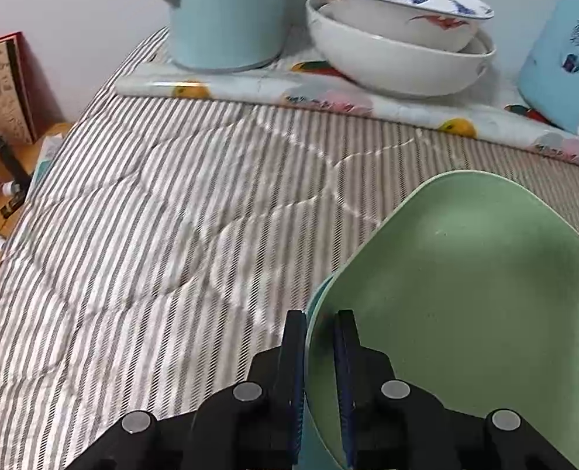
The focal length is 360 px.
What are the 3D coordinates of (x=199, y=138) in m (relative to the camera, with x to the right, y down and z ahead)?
(-0.077, -0.080, 0.288)

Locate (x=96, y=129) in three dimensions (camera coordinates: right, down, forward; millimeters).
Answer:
(-184, -98, 295)

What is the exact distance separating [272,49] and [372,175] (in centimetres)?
18.9

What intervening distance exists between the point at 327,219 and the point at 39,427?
241mm

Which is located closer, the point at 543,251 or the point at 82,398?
the point at 543,251

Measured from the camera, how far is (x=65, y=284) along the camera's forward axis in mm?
211

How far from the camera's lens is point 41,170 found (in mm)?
433

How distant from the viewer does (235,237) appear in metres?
0.238

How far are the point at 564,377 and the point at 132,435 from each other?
176 millimetres

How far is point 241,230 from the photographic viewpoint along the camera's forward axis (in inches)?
9.48

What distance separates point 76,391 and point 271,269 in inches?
5.83

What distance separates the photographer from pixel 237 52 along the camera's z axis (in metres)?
0.324

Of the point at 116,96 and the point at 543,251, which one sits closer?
the point at 543,251

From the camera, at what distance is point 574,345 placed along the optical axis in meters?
0.127

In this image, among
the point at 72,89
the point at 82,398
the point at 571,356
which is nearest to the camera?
the point at 571,356

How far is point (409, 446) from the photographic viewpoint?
0.060m

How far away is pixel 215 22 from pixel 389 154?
207 millimetres

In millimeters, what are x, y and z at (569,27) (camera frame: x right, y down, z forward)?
(303, -231, 253)

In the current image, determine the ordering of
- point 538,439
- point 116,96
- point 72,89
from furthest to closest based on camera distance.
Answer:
1. point 72,89
2. point 116,96
3. point 538,439

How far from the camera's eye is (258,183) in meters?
0.263

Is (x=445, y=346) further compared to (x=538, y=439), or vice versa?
(x=445, y=346)

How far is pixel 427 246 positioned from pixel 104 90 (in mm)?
356

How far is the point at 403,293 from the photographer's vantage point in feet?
0.476
